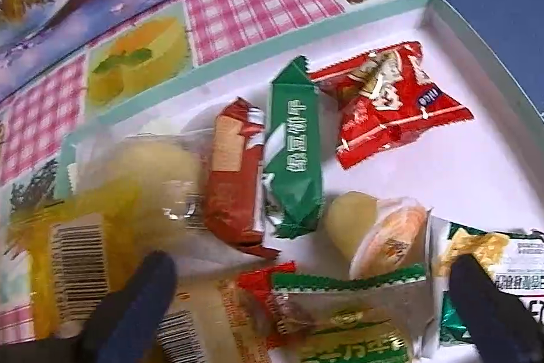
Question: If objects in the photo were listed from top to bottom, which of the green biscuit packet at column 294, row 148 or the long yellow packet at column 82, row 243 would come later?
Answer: the long yellow packet

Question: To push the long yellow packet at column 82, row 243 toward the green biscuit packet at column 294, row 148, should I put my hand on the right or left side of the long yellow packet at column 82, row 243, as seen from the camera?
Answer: left

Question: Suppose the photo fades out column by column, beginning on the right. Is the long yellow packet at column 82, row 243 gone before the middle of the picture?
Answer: no

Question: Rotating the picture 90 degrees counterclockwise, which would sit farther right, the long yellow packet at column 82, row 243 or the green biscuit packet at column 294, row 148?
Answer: the long yellow packet

